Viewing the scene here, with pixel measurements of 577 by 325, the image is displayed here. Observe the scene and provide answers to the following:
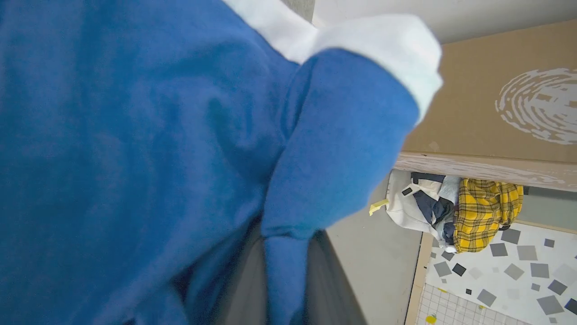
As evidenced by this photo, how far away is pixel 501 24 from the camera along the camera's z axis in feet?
1.364

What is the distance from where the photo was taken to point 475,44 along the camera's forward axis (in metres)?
0.420

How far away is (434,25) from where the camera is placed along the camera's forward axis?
1.488 feet
